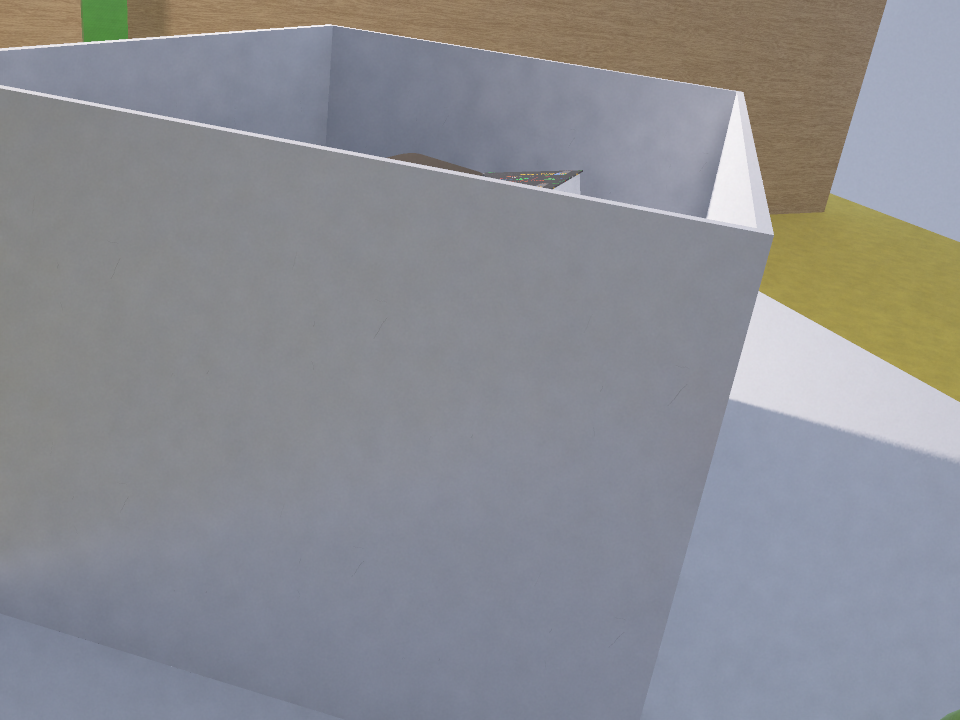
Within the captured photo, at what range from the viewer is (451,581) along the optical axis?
12.26 inches

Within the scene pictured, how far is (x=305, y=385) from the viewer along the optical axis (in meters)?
0.296

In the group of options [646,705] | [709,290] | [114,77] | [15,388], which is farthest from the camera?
[114,77]

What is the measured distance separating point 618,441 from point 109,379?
0.180 metres

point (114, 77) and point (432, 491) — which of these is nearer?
point (432, 491)

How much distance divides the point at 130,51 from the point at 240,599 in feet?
0.876

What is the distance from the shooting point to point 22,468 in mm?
342

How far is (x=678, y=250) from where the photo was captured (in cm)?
24.9

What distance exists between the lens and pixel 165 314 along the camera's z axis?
0.983ft

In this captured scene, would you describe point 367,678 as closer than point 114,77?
Yes

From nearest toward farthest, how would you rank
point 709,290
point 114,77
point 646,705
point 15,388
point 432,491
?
point 709,290 → point 432,491 → point 15,388 → point 646,705 → point 114,77

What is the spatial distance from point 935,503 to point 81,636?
50.1 centimetres

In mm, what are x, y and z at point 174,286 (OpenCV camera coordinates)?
(-101, -24, 295)

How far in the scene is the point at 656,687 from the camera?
1.273 ft

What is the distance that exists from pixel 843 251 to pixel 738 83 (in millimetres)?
1001

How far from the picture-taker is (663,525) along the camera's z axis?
28.3cm

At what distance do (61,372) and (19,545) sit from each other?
0.087m

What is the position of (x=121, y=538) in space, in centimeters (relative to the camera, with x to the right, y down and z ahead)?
(-13.8, 6.9, 34.3)

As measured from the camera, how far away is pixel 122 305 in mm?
303

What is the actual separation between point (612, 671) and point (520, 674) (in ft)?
0.110

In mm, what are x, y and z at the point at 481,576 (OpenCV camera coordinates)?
(1, 75, 307)

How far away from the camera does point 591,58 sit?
155.39 inches

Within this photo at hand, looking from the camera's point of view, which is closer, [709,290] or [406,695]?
[709,290]
